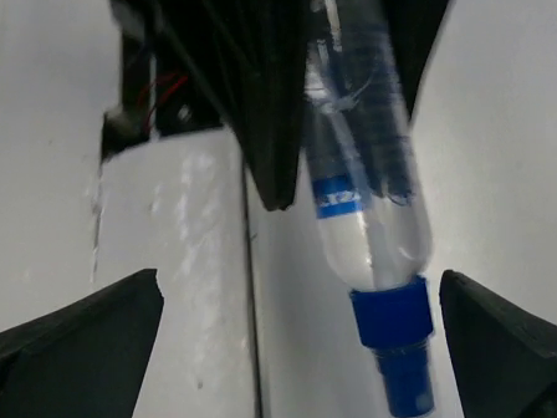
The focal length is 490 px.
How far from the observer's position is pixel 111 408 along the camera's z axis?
11.7 centimetres

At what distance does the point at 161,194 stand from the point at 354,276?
0.377m

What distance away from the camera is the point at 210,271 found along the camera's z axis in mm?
442

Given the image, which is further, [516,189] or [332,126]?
[516,189]

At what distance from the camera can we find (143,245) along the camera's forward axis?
469 mm

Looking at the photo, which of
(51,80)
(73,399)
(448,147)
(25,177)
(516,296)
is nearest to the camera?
(73,399)

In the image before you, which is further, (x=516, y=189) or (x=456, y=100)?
(x=456, y=100)

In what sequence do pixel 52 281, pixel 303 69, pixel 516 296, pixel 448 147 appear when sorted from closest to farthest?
1. pixel 303 69
2. pixel 516 296
3. pixel 448 147
4. pixel 52 281

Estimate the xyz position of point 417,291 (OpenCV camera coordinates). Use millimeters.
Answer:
(38, 23, 131)

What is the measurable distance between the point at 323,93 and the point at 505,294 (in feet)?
1.042

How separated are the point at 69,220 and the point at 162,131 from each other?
0.128m

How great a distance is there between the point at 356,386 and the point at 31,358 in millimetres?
336

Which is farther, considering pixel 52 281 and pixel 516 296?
pixel 52 281

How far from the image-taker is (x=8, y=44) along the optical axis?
60.2 centimetres

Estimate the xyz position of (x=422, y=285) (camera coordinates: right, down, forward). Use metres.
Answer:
(0.040, 0.021, 0.132)

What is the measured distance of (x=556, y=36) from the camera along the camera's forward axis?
1.461 ft

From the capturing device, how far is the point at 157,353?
429 millimetres

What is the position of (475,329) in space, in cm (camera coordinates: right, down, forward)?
(4.7, 2.9, 11.2)

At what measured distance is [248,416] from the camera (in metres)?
0.393

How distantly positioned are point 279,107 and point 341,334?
0.303m

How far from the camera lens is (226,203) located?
18.13 inches

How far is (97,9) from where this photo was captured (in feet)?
1.932

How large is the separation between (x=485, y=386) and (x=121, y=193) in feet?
1.452
